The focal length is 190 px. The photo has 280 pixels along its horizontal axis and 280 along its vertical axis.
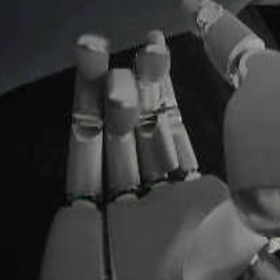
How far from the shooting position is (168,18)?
32.0 cm

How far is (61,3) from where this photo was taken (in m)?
0.157

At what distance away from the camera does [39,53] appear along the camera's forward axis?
201 millimetres

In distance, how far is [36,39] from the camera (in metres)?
0.179

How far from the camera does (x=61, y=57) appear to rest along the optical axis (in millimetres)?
236

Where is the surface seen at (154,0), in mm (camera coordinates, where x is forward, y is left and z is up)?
(239, -14, 160)

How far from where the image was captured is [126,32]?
280 mm

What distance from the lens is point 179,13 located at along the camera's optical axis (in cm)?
32.2

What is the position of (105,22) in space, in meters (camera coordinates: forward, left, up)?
(0.226, 0.050, 0.117)

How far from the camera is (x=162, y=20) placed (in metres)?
0.310

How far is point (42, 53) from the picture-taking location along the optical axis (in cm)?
20.4
